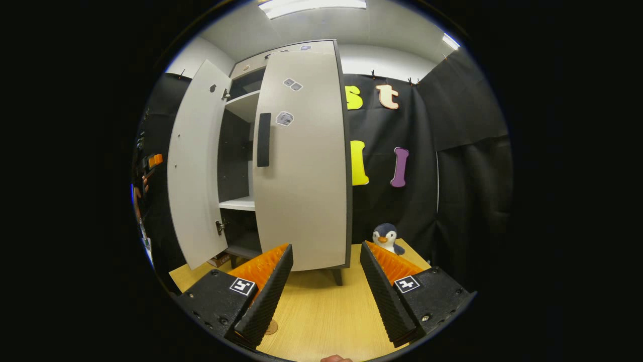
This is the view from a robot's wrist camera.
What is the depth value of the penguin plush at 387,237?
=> 46.4 cm
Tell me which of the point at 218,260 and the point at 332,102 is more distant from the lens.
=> the point at 218,260
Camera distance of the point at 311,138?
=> 33.9 cm
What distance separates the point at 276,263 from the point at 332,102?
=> 40.2 cm
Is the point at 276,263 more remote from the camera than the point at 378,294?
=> yes
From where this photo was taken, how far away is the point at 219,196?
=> 53.4 cm
